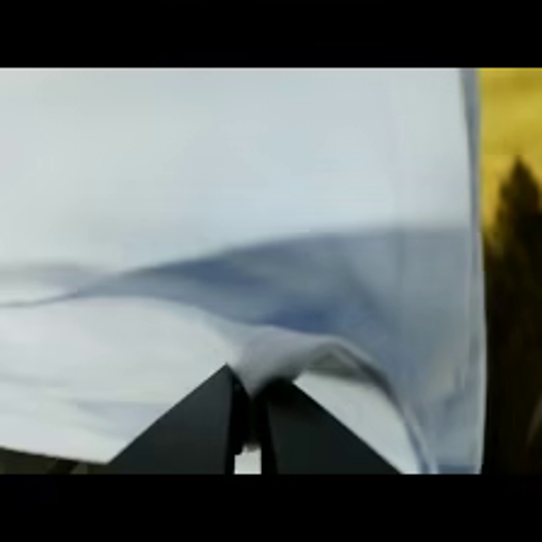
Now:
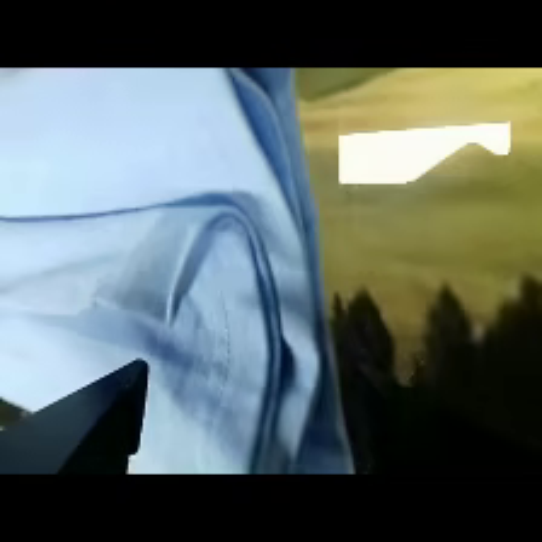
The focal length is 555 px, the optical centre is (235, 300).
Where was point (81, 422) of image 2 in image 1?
on the gripper
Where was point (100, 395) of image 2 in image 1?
on the gripper
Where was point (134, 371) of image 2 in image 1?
on the gripper
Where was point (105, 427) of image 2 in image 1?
on the gripper
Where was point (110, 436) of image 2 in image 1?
on the gripper
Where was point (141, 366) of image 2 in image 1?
on the gripper
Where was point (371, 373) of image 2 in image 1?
on the gripper
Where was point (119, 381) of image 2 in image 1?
on the gripper
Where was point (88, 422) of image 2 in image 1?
on the gripper
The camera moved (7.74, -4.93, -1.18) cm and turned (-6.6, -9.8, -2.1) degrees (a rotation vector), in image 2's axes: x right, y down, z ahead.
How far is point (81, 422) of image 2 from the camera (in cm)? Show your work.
Same point in image 1: it moves with the camera, so can't triangulate
Estimated depth ≈ 12.1 cm
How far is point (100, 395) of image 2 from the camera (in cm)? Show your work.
Same point in image 1: it moves with the camera, so can't triangulate
Estimated depth ≈ 13.6 cm
